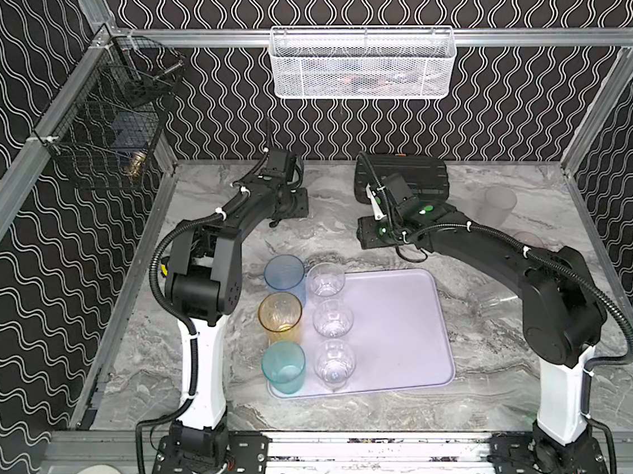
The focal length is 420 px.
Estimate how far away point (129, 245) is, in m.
1.06
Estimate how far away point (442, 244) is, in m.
0.65
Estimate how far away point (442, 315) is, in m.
0.92
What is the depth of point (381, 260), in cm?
102.4
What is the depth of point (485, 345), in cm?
89.1
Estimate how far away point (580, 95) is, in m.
1.09
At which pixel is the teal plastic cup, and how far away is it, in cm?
(284, 365), 85.3 cm
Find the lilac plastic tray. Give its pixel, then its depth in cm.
(400, 339), 89.6 cm
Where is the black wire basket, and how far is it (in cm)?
(105, 126), 95.2 cm
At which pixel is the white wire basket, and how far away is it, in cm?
(314, 62), 129.8 cm
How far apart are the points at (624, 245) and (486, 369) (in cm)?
47.9
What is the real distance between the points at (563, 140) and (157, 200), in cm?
117.5
